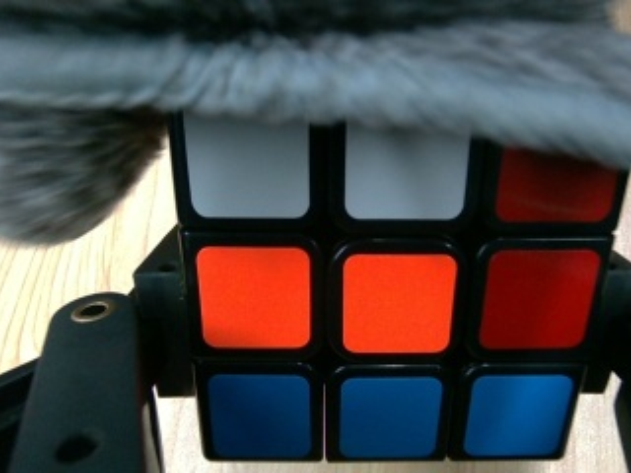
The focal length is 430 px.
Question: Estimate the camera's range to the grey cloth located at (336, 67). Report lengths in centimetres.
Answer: about 5.7 cm

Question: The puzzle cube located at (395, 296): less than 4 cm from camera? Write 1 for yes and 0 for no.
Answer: 0

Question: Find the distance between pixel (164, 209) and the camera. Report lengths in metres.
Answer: about 0.187 m

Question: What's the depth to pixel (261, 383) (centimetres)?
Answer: about 7.0 cm

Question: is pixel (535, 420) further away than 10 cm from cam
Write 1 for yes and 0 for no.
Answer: 0

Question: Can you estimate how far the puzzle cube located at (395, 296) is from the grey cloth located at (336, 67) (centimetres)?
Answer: about 3.4 cm

